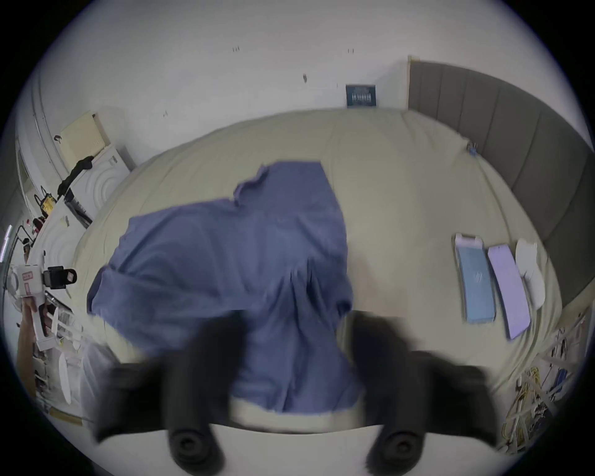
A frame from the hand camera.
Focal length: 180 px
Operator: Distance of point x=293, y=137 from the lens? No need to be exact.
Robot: 43 centimetres
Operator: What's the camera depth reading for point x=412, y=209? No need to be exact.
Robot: 24 centimetres
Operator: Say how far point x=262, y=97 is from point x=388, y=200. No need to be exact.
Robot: 103 centimetres
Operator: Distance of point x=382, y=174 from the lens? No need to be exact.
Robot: 29 centimetres
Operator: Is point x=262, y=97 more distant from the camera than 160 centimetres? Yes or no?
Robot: no
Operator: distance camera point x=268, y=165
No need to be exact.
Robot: 36 centimetres
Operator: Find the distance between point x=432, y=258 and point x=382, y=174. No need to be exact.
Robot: 18 centimetres
